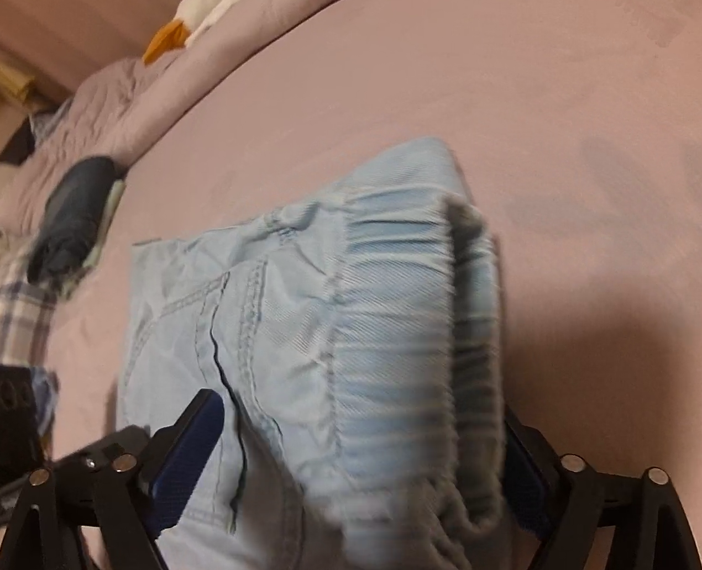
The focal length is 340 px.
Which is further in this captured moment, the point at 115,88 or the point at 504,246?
the point at 115,88

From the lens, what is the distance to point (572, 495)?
50 millimetres

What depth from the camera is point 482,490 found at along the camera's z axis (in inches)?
2.84

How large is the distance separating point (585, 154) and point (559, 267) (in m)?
0.053

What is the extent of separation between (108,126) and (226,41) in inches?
16.79

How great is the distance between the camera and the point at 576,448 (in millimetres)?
74

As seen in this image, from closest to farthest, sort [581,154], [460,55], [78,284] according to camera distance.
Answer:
1. [581,154]
2. [460,55]
3. [78,284]

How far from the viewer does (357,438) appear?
0.074m

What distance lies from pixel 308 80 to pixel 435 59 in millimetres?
125

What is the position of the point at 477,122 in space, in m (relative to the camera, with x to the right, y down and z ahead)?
(0.060, -0.078, 0.141)

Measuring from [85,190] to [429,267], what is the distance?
61.0 cm

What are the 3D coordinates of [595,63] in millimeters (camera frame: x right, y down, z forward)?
(127, -117, 114)

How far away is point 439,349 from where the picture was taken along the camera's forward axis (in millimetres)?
77

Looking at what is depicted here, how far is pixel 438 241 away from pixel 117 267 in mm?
404

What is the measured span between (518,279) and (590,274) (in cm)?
2.6

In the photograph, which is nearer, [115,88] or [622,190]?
[622,190]

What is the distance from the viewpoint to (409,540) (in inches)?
2.33

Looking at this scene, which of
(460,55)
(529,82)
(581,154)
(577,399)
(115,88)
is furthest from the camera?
(115,88)

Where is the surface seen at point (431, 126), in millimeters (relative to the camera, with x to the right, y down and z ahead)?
(41, -81, 156)

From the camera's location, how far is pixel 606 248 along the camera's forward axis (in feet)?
0.297

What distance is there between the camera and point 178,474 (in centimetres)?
7.1

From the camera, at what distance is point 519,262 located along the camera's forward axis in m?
0.107

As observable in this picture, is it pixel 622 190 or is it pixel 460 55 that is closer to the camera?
pixel 622 190
